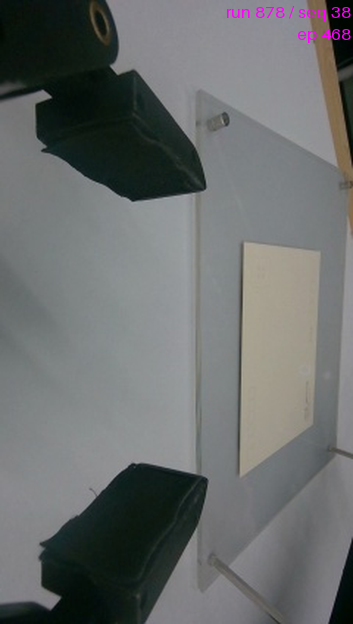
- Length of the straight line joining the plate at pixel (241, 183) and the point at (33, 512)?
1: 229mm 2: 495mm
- 1
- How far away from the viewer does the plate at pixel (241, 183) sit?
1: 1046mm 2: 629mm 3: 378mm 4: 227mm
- 4
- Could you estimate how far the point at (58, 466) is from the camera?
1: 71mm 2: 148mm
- 2
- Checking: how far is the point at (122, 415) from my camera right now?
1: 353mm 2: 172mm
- 2
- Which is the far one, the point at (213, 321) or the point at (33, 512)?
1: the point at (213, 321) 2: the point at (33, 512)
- 1
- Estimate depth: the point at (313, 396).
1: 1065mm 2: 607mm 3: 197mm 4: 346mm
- 4
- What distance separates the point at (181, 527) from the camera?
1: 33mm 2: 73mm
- 2
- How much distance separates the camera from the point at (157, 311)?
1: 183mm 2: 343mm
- 1
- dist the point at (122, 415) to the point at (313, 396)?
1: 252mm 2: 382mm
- 1
